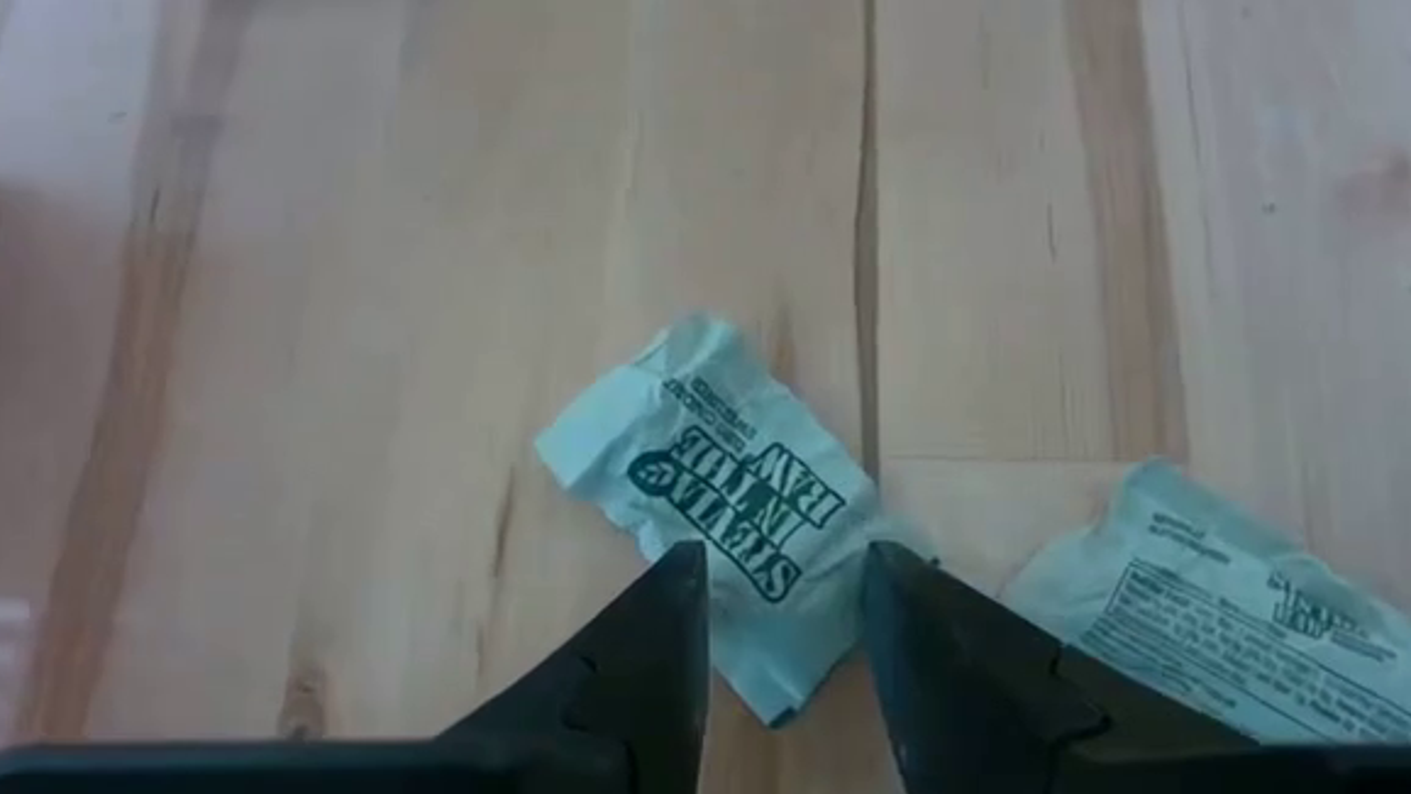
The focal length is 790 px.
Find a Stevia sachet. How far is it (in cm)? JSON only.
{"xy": [718, 502], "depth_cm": 11.0}
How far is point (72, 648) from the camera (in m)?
0.120
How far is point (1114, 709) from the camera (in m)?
0.062
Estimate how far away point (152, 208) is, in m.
0.138
